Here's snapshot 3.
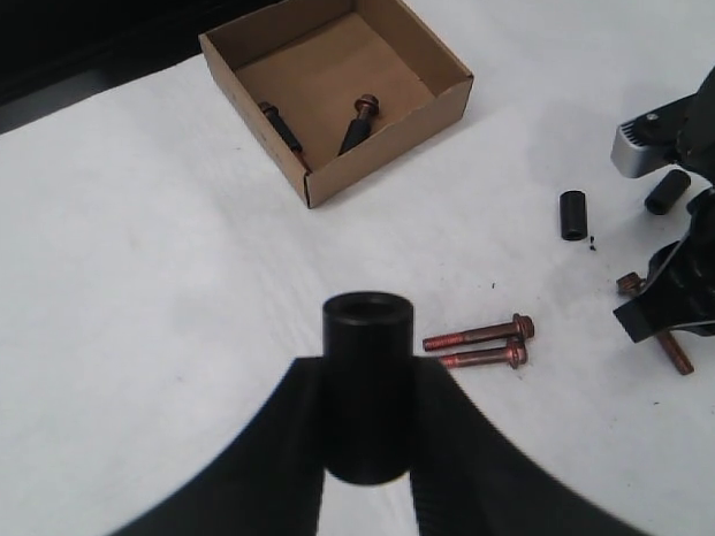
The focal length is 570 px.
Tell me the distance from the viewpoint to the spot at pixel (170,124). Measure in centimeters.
43.8 cm.
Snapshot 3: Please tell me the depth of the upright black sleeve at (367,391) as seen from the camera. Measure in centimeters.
10.5 cm.
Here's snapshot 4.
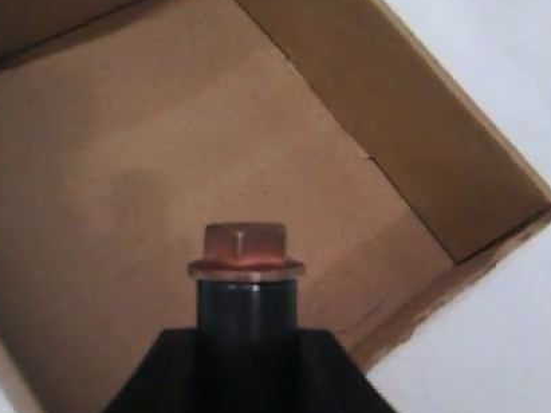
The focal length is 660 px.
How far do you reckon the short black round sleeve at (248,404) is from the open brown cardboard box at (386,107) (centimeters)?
13.2 cm.
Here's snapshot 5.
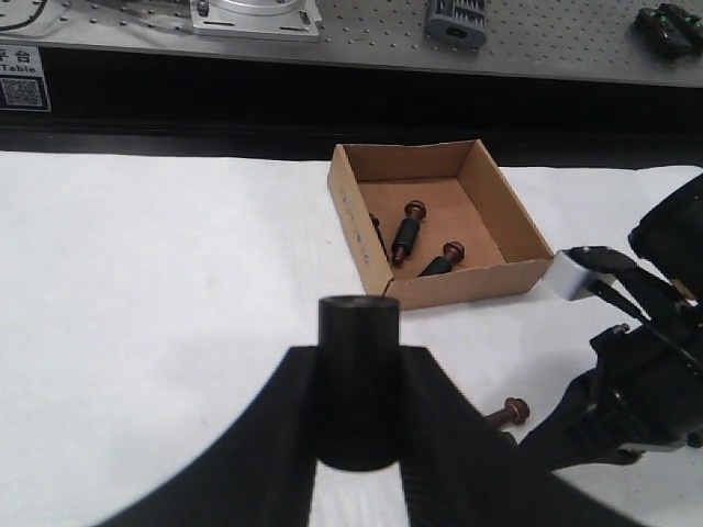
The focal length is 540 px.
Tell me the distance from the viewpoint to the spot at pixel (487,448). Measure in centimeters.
7.7 cm.
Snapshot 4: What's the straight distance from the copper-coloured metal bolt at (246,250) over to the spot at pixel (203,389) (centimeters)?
2.4 cm.
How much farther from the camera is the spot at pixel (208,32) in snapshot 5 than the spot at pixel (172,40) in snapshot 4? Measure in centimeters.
29.4 cm.
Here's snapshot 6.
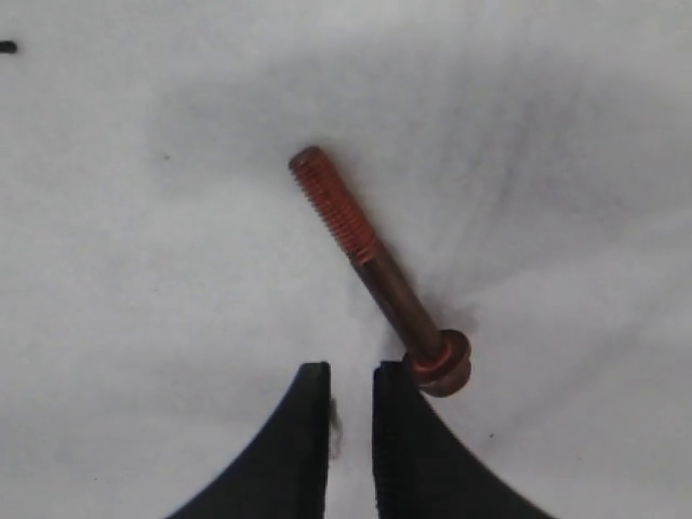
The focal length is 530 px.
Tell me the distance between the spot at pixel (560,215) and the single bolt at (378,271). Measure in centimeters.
5.2 cm.
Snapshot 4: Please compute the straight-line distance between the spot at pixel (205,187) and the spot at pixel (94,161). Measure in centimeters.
3.6 cm.
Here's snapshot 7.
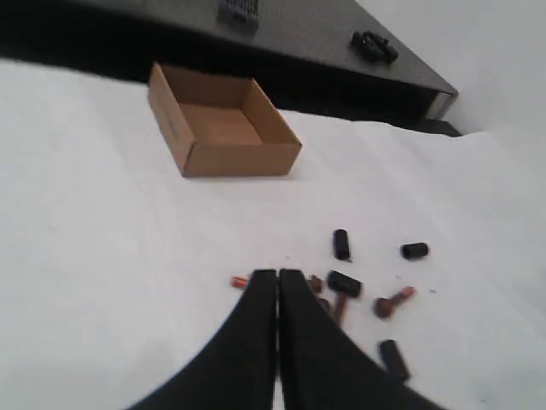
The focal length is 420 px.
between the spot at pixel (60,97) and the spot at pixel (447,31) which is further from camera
The spot at pixel (447,31).
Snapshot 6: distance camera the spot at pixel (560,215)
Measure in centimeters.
14.6 cm.
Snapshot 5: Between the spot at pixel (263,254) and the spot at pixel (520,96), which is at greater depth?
The spot at pixel (520,96).
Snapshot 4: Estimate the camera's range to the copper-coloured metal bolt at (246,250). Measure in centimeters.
11.0 cm.
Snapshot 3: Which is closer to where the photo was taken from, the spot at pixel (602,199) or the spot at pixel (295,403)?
The spot at pixel (295,403).
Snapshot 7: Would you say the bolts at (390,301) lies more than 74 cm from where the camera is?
Nope.
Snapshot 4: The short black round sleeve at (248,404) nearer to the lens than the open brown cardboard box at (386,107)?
Yep.
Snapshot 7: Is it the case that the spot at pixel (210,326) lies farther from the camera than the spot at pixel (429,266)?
Nope.
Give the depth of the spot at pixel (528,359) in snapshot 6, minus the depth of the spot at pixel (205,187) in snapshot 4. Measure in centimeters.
-4.2 cm.
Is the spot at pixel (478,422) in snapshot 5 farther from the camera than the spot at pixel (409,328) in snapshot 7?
Nope.
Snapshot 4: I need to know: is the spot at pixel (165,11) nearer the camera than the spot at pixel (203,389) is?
Nope.
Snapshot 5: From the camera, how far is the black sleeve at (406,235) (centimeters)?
46.5 cm.
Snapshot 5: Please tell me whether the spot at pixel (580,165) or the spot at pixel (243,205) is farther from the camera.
The spot at pixel (580,165).
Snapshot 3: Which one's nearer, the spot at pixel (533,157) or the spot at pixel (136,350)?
The spot at pixel (136,350).
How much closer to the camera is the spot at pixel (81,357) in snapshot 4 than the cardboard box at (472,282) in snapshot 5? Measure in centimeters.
24.9 cm.
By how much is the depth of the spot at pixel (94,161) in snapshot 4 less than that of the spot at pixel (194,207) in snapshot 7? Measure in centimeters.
22.7 cm.
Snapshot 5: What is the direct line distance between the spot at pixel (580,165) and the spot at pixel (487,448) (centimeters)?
62.1 cm.
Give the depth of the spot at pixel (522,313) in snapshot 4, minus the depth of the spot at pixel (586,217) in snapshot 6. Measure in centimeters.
7.9 cm.
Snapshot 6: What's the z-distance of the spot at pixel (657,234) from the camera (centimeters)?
15.2 cm.
